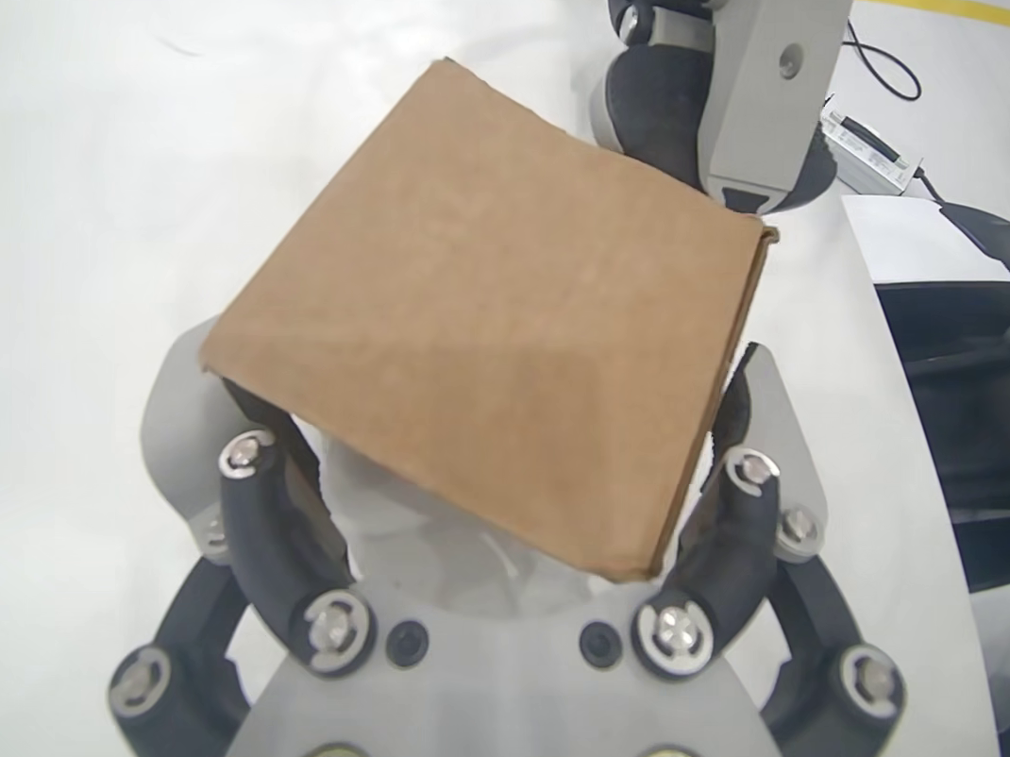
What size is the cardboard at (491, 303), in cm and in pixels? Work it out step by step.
True size ≈ 8.4 cm
Opposite edges: (308, 209), (712, 416)
Size in pixels = √((712 - 308)² + (416 - 209)²) = 454 px
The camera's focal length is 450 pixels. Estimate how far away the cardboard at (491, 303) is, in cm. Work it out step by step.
Distance = focal length × true size / size in pixels = 450 × 8.4 / 454 = 8.3 cm
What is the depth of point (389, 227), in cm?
8.4
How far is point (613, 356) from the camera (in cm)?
8.1
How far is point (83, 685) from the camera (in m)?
0.111
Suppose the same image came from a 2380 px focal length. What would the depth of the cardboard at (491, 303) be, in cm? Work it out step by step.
Distance = focal length × true size / size in pixels = 2380 × 8.4 / 454 = 44.0 cm
